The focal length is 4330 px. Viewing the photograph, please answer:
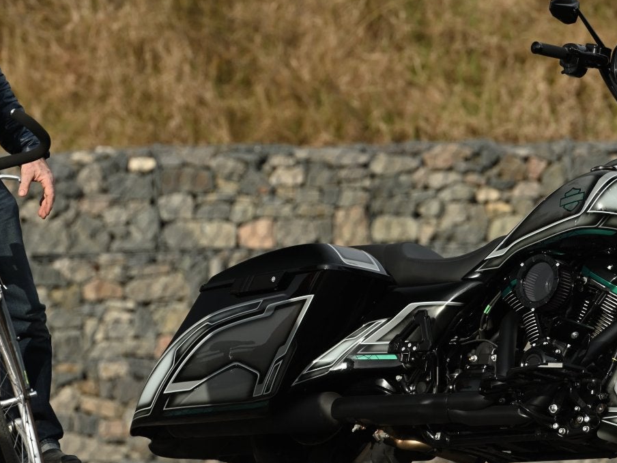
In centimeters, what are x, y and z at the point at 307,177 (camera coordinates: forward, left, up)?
(2889, 1, 36)

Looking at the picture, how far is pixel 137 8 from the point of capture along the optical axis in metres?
36.4

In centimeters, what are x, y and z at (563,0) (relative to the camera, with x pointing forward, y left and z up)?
(1344, -79, 72)

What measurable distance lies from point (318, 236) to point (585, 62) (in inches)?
568

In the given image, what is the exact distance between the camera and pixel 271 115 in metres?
33.5

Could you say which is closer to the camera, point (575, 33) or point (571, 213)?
point (571, 213)

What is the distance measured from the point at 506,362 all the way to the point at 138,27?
22233 millimetres

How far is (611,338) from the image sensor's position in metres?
13.4

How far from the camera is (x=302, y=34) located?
3566cm

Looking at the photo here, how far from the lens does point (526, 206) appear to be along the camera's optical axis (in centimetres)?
2913

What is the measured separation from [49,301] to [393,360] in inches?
564

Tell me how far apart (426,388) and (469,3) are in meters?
23.0

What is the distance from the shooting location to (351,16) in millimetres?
36067

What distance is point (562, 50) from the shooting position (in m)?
14.2

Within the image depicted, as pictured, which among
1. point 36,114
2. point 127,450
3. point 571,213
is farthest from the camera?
point 36,114

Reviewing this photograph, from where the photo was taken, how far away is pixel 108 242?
28.6m

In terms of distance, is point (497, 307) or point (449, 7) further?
point (449, 7)

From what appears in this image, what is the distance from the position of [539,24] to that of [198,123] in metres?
4.07

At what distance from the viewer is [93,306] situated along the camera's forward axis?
28.4 metres

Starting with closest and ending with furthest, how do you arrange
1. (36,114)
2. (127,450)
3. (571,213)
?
1. (571,213)
2. (127,450)
3. (36,114)

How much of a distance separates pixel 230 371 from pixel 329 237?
547 inches

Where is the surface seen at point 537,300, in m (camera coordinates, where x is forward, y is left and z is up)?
(13.53, -0.72, -0.22)
